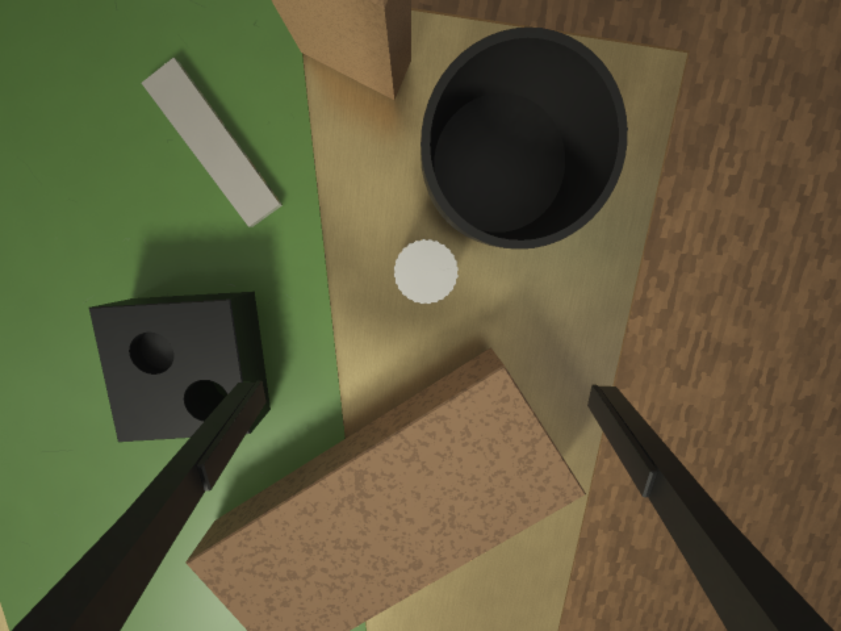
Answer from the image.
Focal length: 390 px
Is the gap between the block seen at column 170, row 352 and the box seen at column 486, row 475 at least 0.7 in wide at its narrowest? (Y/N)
Y.
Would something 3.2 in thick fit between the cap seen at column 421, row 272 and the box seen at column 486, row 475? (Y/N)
N.
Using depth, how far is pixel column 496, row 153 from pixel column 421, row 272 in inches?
~2.6 in.
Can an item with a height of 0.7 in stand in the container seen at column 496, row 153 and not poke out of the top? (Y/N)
Y.
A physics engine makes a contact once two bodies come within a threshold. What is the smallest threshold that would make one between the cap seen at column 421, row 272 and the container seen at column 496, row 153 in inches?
~0.3 in.
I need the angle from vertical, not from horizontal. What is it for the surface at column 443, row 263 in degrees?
~90 deg.
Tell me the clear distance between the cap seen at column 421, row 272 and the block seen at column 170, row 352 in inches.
~2.7 in.
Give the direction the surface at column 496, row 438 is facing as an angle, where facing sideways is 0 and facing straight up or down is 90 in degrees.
~90 deg.
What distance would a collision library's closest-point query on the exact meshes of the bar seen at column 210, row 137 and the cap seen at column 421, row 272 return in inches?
~2.3 in.
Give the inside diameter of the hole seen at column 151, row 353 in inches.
~0.7 in.
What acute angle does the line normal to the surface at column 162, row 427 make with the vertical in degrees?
~0 deg.
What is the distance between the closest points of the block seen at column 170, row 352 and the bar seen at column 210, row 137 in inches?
~1.2 in.
